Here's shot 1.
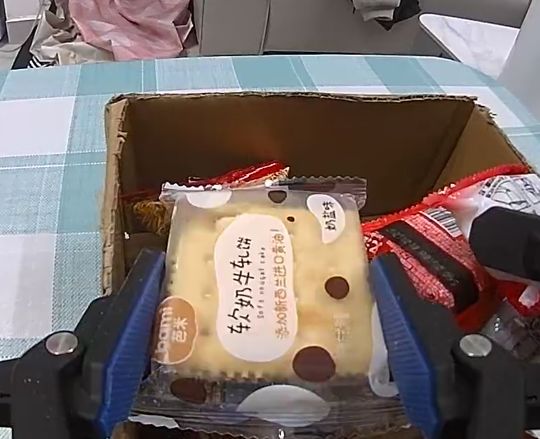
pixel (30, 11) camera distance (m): 1.324
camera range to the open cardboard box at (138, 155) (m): 0.249
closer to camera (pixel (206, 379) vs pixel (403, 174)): pixel (206, 379)
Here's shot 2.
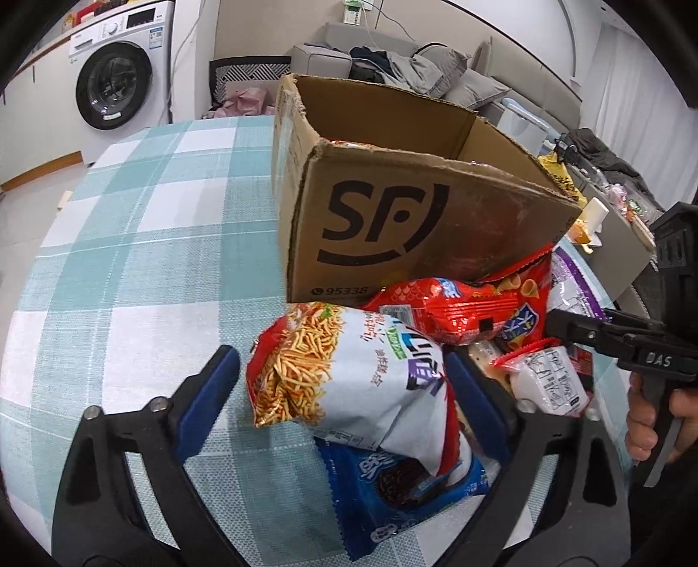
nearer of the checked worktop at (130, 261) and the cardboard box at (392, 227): cardboard box
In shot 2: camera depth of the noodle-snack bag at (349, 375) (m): 0.097
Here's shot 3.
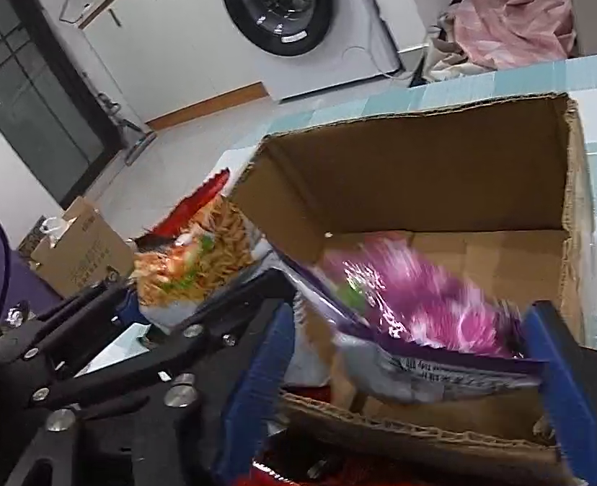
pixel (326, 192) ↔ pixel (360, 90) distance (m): 1.661
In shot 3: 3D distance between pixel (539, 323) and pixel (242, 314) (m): 0.084
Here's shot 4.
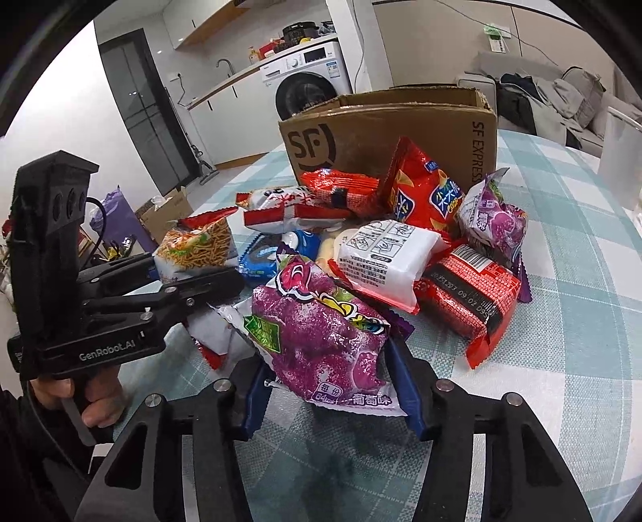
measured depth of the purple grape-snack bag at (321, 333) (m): 0.092
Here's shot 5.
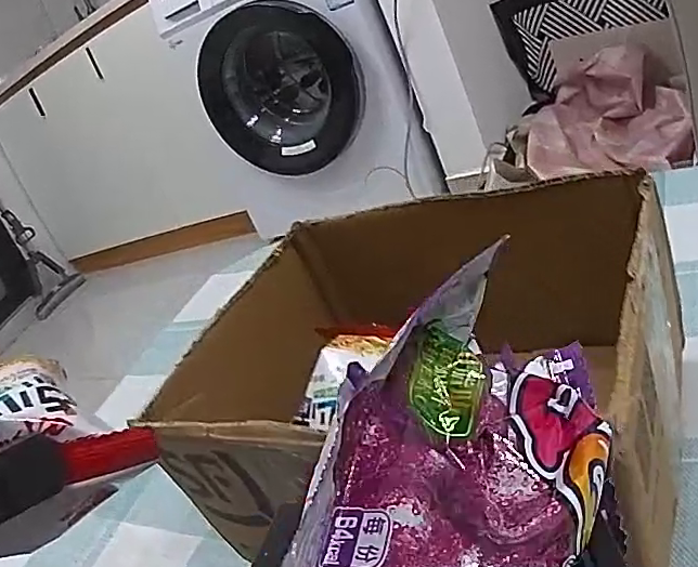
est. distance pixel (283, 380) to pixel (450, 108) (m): 1.631
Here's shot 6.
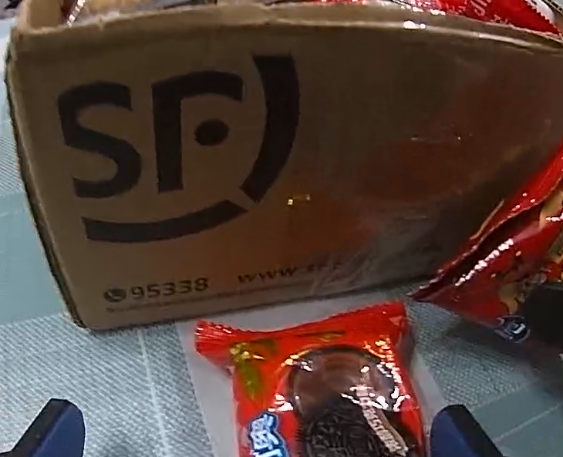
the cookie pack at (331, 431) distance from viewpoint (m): 0.130
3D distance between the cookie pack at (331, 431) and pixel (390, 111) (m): 0.097
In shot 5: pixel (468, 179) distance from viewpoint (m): 1.903
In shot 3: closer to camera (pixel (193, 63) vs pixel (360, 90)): pixel (360, 90)
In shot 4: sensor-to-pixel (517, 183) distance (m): 0.236
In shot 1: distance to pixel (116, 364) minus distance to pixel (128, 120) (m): -0.152
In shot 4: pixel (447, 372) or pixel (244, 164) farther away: pixel (244, 164)
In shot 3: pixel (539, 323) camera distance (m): 0.098
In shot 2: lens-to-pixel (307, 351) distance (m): 0.102
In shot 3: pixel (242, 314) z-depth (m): 0.134
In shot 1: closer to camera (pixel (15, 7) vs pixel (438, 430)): pixel (438, 430)
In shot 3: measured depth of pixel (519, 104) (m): 0.192
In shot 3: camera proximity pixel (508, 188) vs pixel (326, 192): pixel (508, 188)
